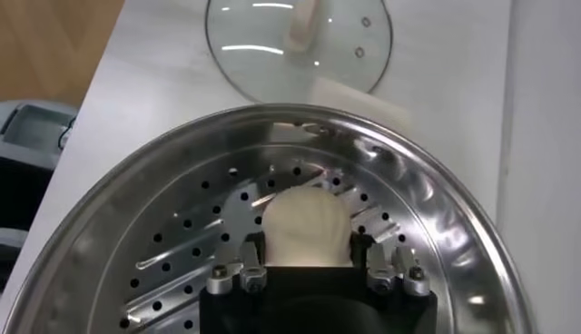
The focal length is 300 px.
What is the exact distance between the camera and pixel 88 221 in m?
0.171

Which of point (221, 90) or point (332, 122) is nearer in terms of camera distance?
point (332, 122)

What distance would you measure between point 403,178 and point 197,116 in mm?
291

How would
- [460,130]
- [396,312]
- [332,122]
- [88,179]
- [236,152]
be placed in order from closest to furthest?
1. [396,312]
2. [332,122]
3. [236,152]
4. [88,179]
5. [460,130]

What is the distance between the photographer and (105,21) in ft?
3.911

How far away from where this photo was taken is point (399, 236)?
0.254m

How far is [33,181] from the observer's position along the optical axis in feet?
2.439

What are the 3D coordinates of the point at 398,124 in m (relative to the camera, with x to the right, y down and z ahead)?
(0.077, -0.032, 0.220)

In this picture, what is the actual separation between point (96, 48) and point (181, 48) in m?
1.017

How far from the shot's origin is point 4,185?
68.4 centimetres

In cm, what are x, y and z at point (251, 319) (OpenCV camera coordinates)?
(-1.9, 6.6, 12.9)

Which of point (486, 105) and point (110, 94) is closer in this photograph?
point (110, 94)

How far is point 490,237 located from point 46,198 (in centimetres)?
46.6

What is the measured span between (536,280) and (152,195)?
1.636 ft

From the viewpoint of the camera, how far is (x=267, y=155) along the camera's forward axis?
0.825ft

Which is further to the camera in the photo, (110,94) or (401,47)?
(401,47)

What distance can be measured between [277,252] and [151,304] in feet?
0.347

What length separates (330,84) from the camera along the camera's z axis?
226 millimetres

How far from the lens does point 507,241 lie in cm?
40.9

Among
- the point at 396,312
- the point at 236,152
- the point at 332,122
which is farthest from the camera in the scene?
the point at 236,152

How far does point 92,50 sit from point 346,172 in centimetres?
132.7

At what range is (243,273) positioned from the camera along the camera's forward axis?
154mm

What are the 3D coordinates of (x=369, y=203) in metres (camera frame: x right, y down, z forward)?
(0.065, 0.030, 0.253)
